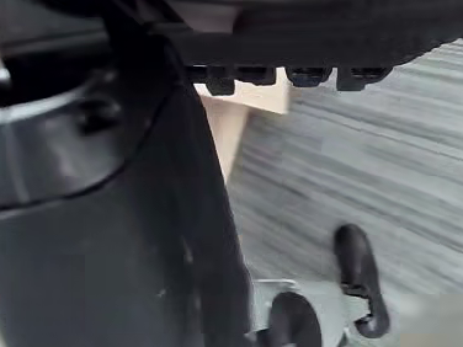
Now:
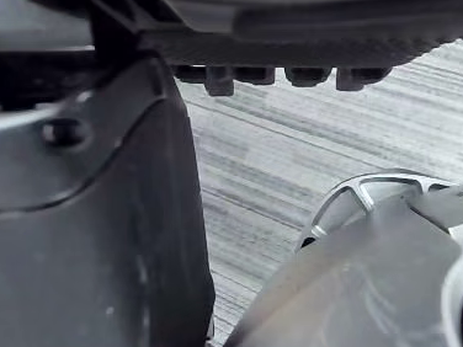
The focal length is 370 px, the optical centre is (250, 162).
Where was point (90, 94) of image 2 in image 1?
on the gripper
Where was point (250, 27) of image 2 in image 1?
on the gripper
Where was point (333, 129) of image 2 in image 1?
[395, 120]
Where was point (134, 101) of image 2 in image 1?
on the gripper
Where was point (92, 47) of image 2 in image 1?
on the gripper
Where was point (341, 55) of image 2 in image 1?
on the gripper
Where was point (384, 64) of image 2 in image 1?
on the gripper
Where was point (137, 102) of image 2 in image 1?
on the gripper
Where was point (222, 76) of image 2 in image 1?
on the gripper
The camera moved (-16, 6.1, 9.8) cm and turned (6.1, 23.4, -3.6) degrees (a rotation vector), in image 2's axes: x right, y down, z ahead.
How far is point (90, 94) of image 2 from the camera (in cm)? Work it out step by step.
In image 1: it moves with the camera, so can't triangulate
Estimated depth: about 5.3 cm
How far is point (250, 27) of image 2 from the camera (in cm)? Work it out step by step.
In image 1: it moves with the camera, so can't triangulate
Estimated depth: about 6.0 cm
